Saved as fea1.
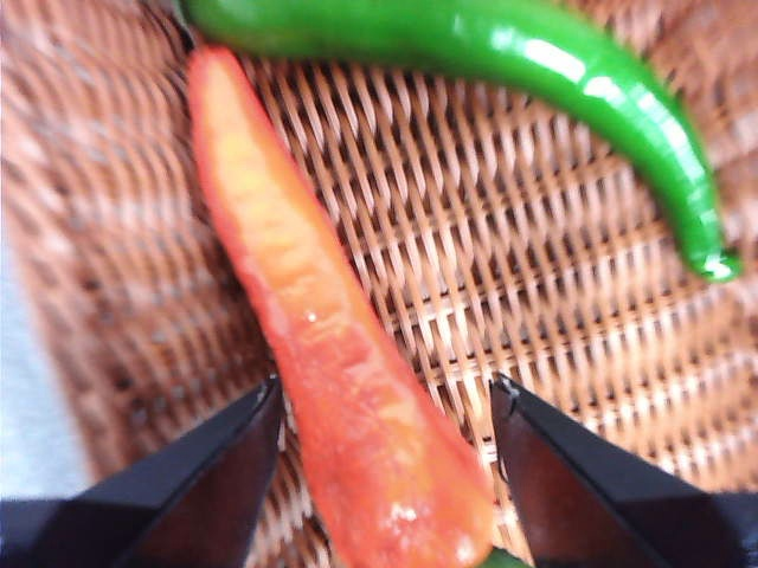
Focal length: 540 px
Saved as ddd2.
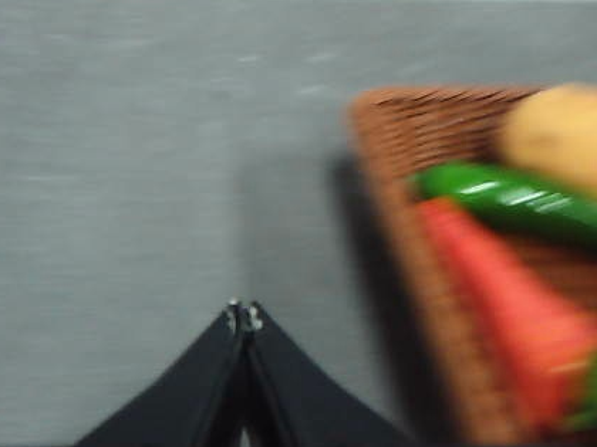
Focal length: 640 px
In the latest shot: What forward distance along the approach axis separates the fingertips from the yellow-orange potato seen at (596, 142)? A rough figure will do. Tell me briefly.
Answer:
Roughly 20 cm.
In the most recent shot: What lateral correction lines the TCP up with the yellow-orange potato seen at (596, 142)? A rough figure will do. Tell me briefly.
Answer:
Looks like 18 cm right.
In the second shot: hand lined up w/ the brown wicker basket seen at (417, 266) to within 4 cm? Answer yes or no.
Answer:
No.
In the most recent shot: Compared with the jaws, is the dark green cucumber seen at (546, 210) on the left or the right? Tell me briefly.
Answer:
Pretty sure it's right.
